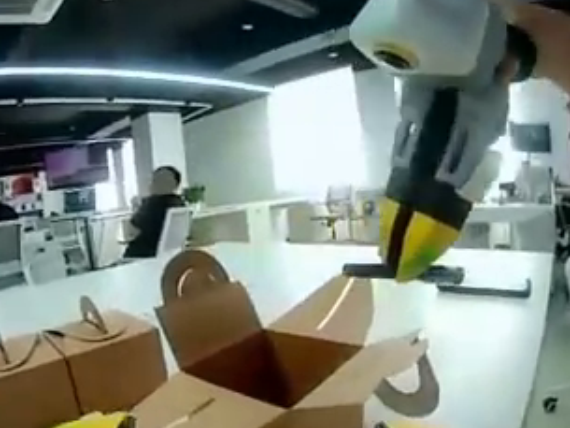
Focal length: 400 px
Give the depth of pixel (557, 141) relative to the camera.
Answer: The depth is 366.3 cm.
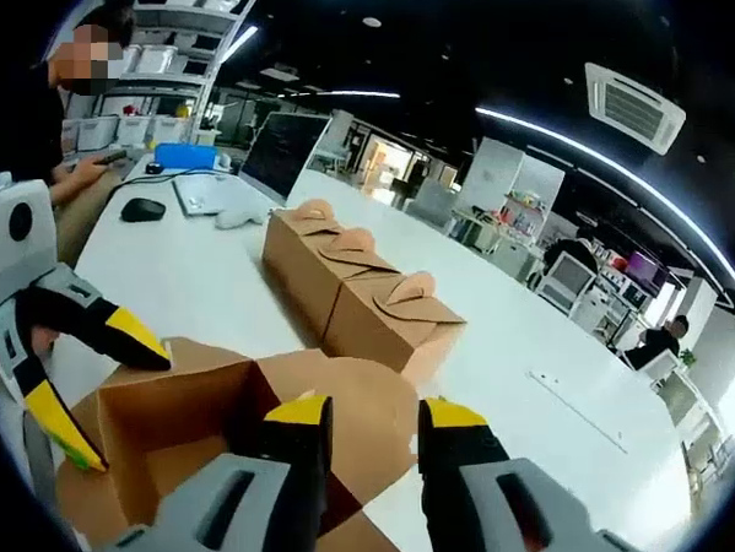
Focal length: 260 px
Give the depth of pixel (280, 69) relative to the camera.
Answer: The depth is 374.2 cm.
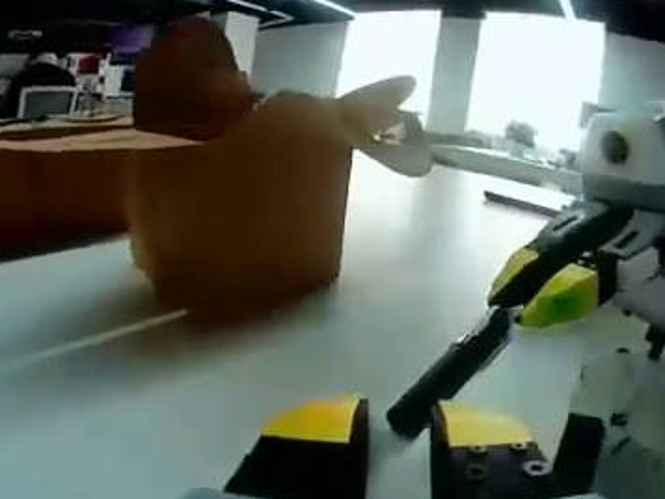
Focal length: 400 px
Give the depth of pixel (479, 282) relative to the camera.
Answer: The depth is 26.0 cm.
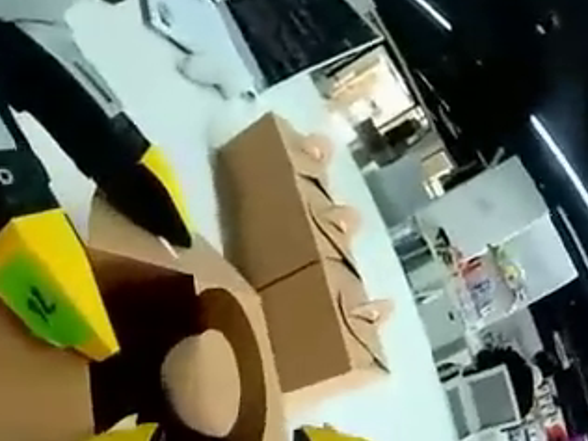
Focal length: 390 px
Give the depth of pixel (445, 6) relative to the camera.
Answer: The depth is 403.3 cm.
